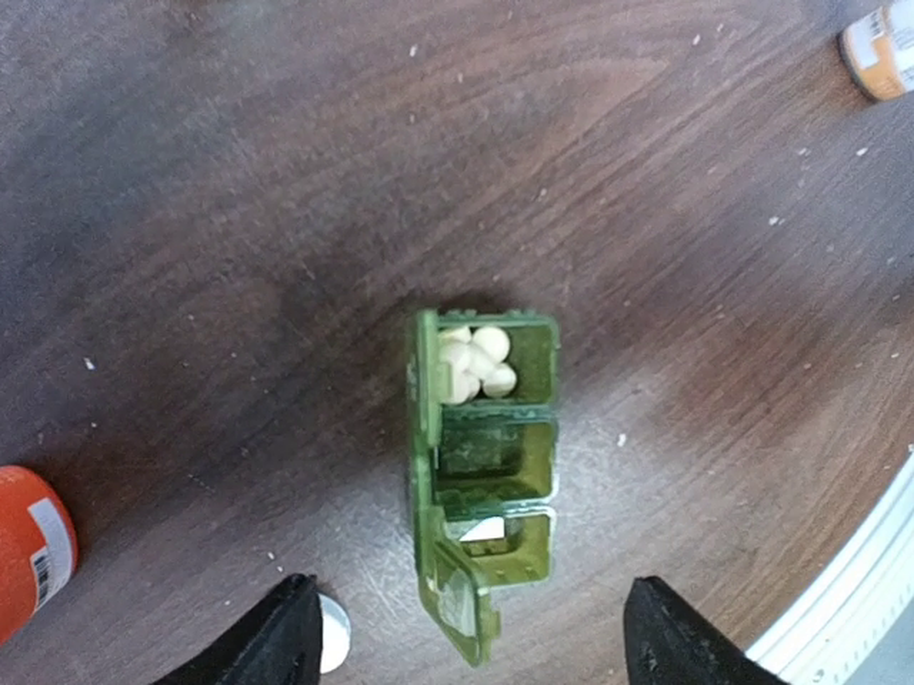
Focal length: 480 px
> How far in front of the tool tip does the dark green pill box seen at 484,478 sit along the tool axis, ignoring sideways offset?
about 0.06 meters
